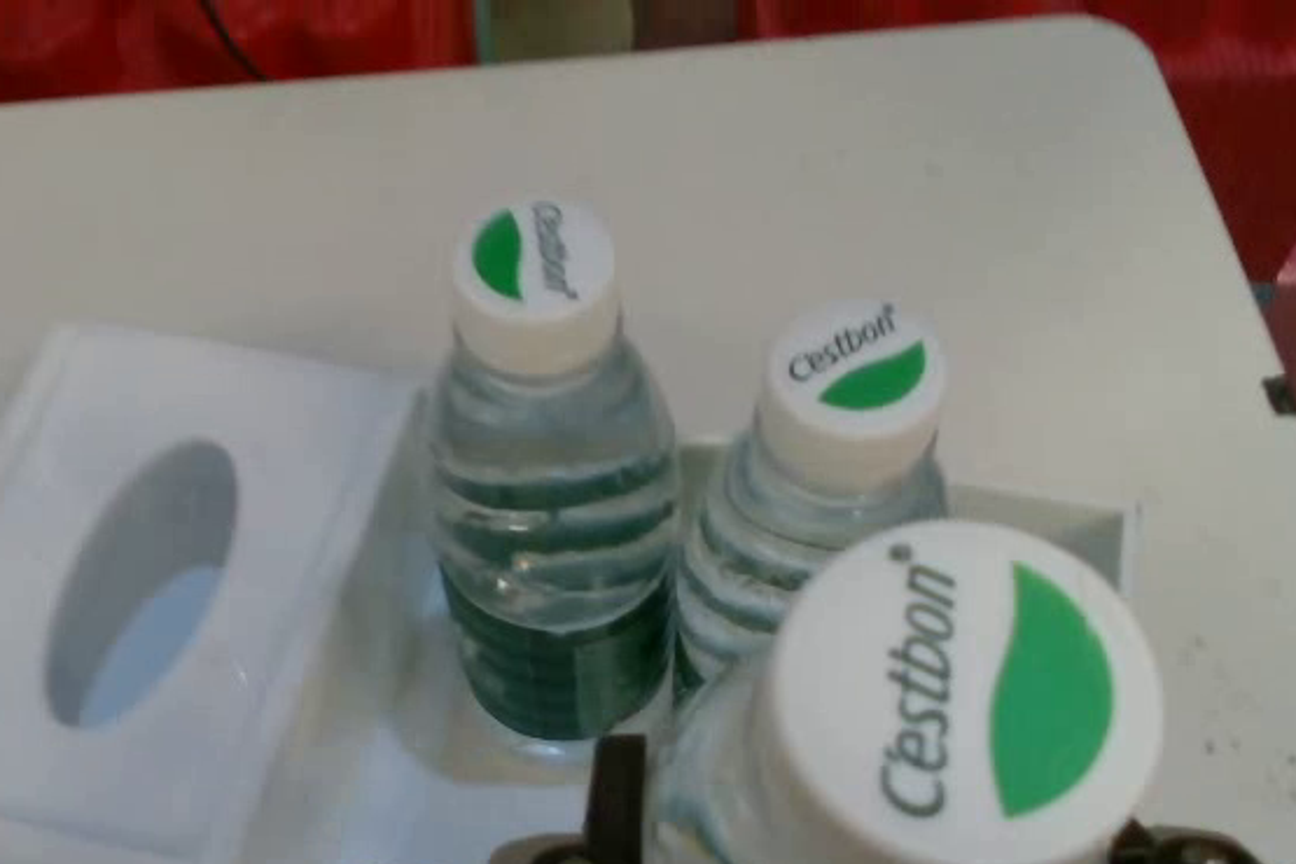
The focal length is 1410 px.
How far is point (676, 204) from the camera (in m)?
0.534
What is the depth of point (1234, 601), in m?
0.437
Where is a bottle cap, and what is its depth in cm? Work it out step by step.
Pixel: (535, 314)
Edge pixels: (524, 204), (544, 378)
Size in the image = √((544 − 524)² + (378 − 204)²) = 175 px
Physical size ≈ 3.3 cm
Depth = focal length × physical size / size in the image = 1410 × 3.3 / 175 = 26.6 cm
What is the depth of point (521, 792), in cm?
41.3
